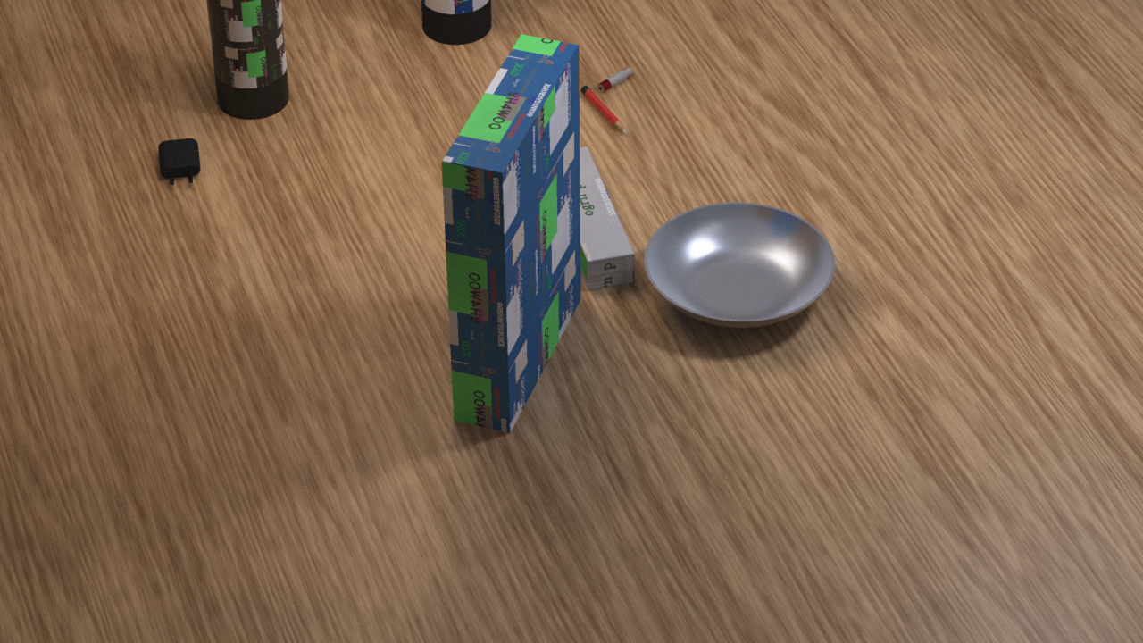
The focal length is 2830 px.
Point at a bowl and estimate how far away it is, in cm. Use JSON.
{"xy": [739, 263], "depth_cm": 276.5}
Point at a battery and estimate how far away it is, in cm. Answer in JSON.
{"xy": [614, 79], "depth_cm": 299.7}
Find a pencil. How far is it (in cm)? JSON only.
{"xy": [602, 108], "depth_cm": 295.9}
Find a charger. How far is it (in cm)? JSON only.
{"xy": [179, 159], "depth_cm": 288.0}
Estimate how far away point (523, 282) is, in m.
2.525
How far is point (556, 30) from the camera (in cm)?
308.5
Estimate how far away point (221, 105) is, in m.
2.973
